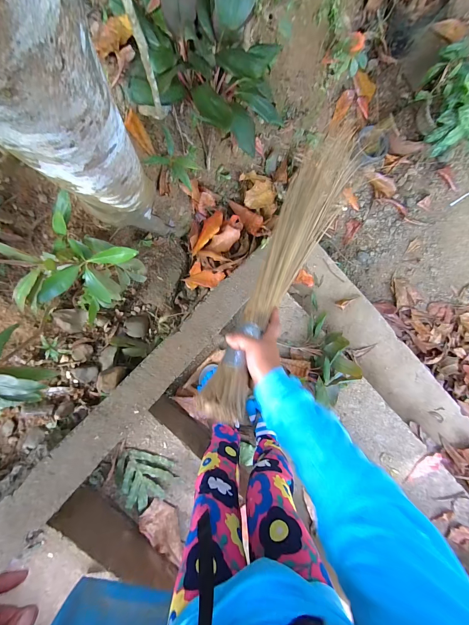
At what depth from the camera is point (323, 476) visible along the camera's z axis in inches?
12.27

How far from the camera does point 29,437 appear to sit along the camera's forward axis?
2.848 ft

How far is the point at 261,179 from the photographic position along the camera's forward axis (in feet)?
4.015

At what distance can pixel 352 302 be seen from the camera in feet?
4.199

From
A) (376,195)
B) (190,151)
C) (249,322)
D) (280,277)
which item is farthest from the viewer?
(376,195)

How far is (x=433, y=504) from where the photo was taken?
1.270m

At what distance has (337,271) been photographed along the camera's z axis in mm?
1284

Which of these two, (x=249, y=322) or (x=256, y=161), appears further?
(x=256, y=161)

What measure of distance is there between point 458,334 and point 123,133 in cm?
179.2

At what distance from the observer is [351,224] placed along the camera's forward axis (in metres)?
1.407

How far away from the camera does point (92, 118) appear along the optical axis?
0.304 meters

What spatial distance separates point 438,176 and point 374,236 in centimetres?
43.0

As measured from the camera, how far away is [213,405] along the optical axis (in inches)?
14.27

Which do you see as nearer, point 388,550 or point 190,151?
point 388,550

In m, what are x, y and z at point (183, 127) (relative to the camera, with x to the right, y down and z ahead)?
(-0.174, -0.633, 0.919)

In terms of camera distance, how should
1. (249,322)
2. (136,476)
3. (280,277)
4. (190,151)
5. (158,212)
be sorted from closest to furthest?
1. (249,322)
2. (280,277)
3. (136,476)
4. (190,151)
5. (158,212)

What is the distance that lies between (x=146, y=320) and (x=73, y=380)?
319 mm

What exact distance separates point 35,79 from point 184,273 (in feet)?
3.114

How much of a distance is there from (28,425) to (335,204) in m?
1.599

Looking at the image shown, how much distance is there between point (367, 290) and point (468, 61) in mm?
947

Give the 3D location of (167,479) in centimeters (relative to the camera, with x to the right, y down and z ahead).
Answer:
(-20.6, 51.2, 82.0)

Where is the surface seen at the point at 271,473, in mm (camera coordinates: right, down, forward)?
(83, 369, 612)

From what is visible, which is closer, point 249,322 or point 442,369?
point 249,322
